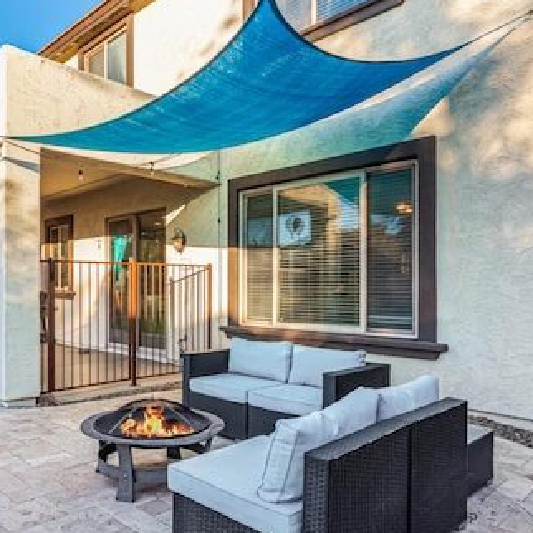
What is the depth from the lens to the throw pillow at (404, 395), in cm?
284.6
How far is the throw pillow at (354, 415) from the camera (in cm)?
253.1
